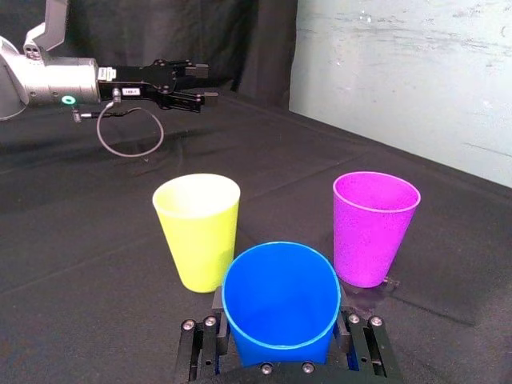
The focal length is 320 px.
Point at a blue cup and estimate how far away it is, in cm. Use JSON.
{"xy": [281, 301], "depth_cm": 18.6}
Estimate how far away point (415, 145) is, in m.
0.77
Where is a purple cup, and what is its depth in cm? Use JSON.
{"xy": [374, 227], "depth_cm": 21.9}
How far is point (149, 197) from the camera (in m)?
0.39
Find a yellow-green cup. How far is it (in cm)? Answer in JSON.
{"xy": [197, 229], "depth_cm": 21.1}
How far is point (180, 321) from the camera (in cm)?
23.4
